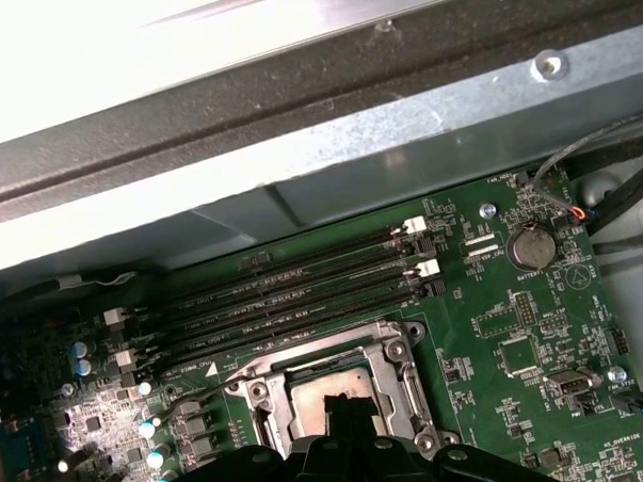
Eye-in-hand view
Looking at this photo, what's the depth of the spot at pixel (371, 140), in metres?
around 0.064 metres
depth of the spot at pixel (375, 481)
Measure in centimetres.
around 9.9 centimetres
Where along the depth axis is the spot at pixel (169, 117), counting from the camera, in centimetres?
around 6.3 centimetres
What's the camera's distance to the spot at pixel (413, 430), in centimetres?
around 19.6 centimetres
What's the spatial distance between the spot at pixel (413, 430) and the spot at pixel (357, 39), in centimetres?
around 18.3 centimetres
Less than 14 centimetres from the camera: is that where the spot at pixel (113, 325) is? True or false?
false
